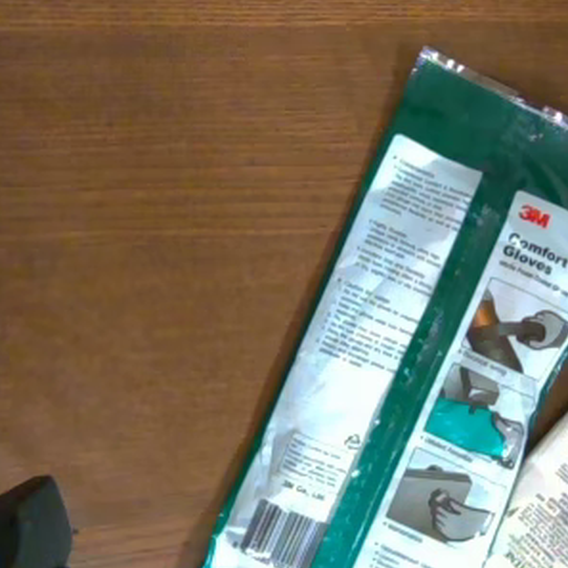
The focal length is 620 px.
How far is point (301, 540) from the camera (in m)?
0.315
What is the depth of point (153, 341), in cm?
31.3
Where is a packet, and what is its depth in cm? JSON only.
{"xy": [498, 209], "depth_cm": 31.9}
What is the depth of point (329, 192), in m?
0.323
